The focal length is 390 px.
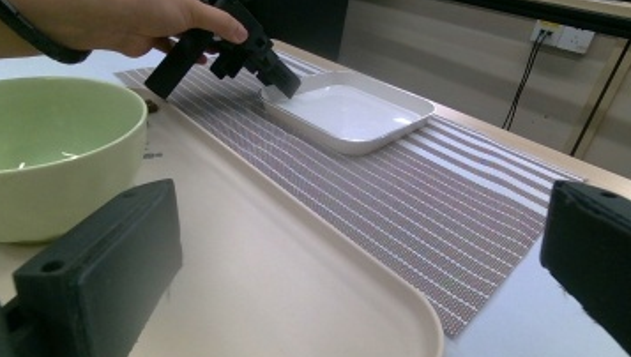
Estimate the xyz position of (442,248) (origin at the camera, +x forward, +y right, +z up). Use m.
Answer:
(0.253, 0.084, -0.046)

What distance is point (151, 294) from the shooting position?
0.251 ft

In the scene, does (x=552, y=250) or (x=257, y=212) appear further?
(x=257, y=212)

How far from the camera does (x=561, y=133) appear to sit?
1.345 m

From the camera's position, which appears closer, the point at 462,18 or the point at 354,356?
the point at 354,356

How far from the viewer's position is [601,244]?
0.071 m

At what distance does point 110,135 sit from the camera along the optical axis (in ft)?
0.893

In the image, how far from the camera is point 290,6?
1211 millimetres

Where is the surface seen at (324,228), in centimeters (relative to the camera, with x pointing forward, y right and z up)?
(24.4, 0.6, -3.2)

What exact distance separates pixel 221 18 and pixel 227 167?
0.129 meters

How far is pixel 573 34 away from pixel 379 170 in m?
1.234

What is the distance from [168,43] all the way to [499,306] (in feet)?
1.117

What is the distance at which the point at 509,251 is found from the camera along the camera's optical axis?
255mm

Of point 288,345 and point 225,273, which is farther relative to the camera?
point 225,273

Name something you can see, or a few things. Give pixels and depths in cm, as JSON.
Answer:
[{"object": "green bowl", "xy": [32, 149], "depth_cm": 27.8}, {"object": "white square plate", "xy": [350, 115], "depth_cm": 41.2}, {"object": "beige tray", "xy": [288, 292], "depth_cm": 20.9}]

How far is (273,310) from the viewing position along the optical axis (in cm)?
19.9

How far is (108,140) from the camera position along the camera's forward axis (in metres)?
0.275

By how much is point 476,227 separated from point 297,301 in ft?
0.481
